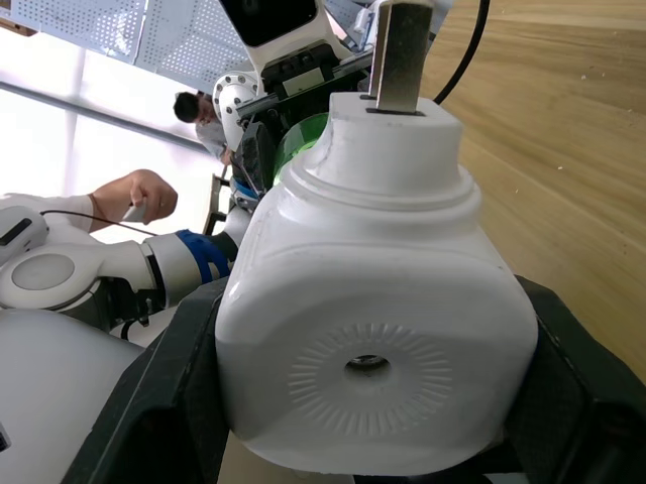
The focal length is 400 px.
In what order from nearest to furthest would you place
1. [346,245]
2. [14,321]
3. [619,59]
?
[346,245] < [14,321] < [619,59]

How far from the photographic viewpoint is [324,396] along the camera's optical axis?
0.243 ft

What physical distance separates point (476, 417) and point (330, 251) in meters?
0.046

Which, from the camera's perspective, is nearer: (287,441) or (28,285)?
(287,441)

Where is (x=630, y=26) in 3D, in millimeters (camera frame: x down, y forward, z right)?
(-186, 329, 263)

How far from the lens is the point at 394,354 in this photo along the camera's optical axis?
0.068 meters

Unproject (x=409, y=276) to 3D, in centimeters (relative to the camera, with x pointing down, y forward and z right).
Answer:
(0.5, 6.0, 1.3)

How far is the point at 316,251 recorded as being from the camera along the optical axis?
60mm

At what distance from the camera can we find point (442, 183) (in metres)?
0.065

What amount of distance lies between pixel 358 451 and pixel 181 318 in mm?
46

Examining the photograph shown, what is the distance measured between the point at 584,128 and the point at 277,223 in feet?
1.244

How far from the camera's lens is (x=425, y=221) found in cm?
6.3

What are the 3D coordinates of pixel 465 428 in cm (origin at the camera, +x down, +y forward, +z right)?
(3.7, 7.8, 2.8)

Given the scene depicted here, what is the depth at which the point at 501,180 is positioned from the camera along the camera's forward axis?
43.3 centimetres

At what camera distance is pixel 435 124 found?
2.41 inches

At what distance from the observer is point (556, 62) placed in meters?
0.394

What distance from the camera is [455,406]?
7.5cm

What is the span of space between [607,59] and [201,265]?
1.318 feet

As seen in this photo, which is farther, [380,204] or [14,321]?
[14,321]

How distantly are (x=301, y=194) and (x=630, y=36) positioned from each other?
0.406 meters

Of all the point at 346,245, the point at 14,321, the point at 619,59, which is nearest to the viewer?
the point at 346,245

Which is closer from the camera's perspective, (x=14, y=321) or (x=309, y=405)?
(x=309, y=405)
